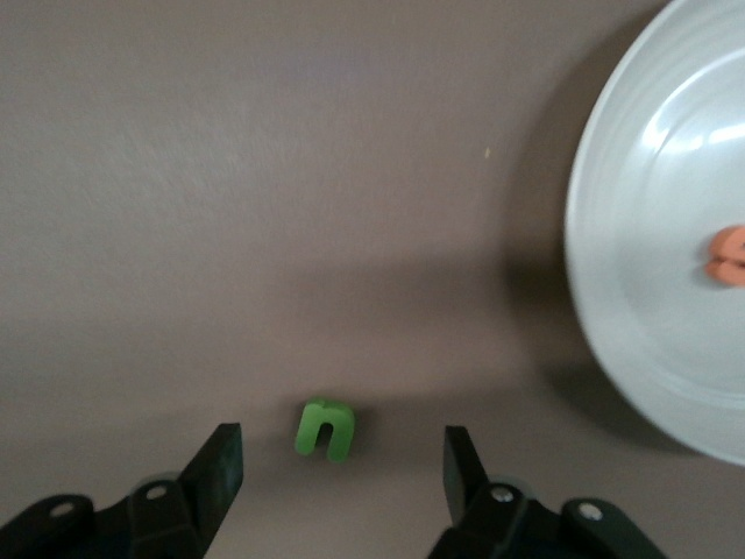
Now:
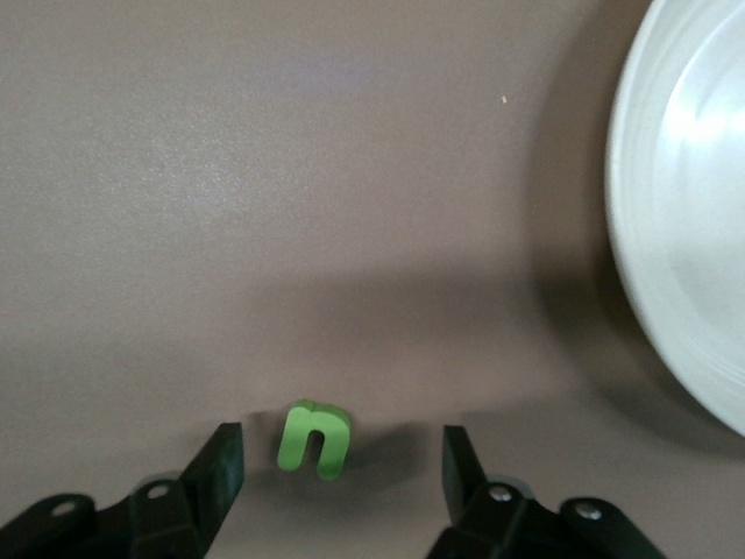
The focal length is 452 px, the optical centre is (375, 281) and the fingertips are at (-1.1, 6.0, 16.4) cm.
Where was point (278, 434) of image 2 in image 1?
[295, 424]
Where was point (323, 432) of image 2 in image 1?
[333, 424]
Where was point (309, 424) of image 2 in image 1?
[321, 418]
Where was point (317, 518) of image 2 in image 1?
[324, 493]
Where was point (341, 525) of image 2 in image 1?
[345, 499]
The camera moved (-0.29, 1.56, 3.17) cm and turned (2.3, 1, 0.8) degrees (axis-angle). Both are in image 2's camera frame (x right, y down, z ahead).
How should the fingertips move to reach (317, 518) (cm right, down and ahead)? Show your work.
Match in image 1: (324, 493)
Lens distortion: small
With the camera's turn undone = (324, 493) rotated by (-2.3, -1, -0.8) degrees = (318, 517)
Disparity in x = 318 - 317 = 1 px, too small to triangulate
Estimated depth ≈ 16.8 cm
Right of the camera = (x - centre x) · depth / focal length = (317 - 375) · 16.8 / 452 = -2.2 cm
Down from the camera = (y - centre y) · depth / focal length = (518 - 281) · 16.8 / 452 = 8.8 cm
Offset = (right, down, depth) - fingertips = (-2.2, 8.8, 16.8) - (-1.1, 6.0, 16.4) = (-1.1, 2.8, 0.4) cm
Between the fingers? no
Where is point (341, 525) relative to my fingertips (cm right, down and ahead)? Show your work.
Match in image 1: (345, 499)
Lens distortion: small
With the camera's turn undone = (345, 499) rotated by (-2.3, -1, -0.8) degrees = (340, 523)
Disparity in y = 523 - 525 = -2 px, too small to triangulate
Estimated depth ≈ 16.8 cm
Right of the camera = (x - centre x) · depth / focal length = (341 - 375) · 16.8 / 452 = -1.3 cm
Down from the camera = (y - centre y) · depth / focal length = (525 - 281) · 16.8 / 452 = 9.1 cm
Offset = (right, down, depth) - fingertips = (-1.3, 9.1, 16.8) - (-1.1, 6.0, 16.4) = (-0.2, 3.1, 0.4) cm
Between the fingers? no
